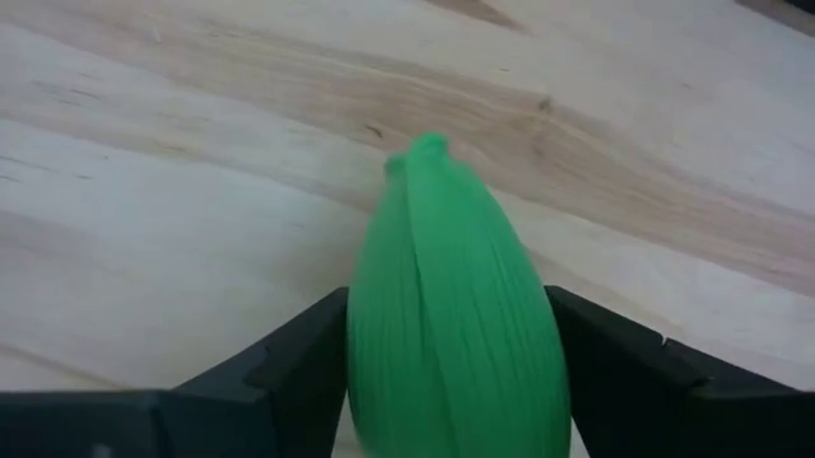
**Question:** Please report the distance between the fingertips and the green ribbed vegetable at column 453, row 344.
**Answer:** 35 mm.

